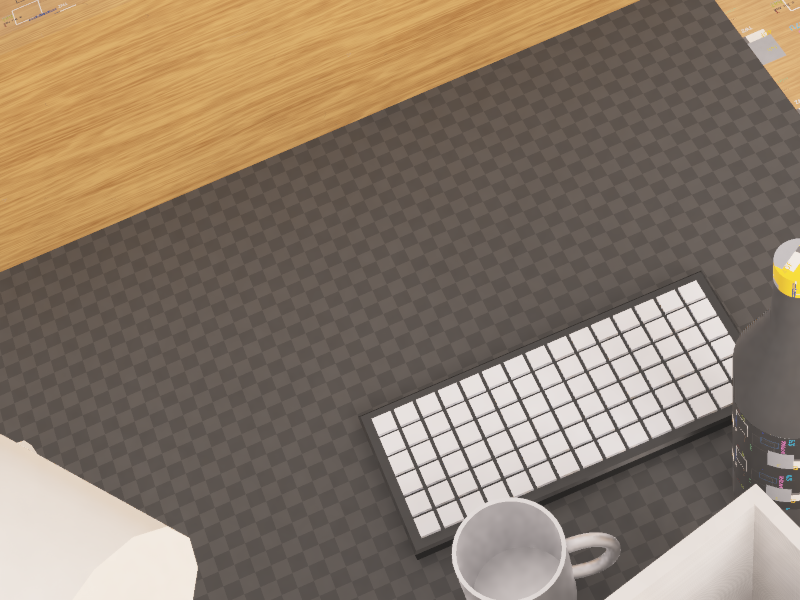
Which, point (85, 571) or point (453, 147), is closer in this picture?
point (85, 571)

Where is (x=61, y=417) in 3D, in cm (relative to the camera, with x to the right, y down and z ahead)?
(-28.6, 9.9, 124.8)

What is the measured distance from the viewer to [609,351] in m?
1.164

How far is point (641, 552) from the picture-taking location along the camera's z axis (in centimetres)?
108.8

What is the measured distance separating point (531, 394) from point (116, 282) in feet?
1.304

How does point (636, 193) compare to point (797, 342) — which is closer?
point (797, 342)

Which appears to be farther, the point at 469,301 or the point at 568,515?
the point at 469,301

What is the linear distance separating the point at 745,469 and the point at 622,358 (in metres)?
0.163

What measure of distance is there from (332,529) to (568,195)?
1.168 ft

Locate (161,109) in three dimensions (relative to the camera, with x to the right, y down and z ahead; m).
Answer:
(-0.204, -0.163, 1.263)

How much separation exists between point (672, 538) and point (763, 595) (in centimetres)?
9.3

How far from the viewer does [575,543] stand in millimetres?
1022

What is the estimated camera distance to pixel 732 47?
4.350 feet

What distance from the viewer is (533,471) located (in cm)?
112.1

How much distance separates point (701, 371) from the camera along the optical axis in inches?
44.86

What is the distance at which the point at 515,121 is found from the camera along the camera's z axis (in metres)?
1.327

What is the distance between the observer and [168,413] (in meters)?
1.230
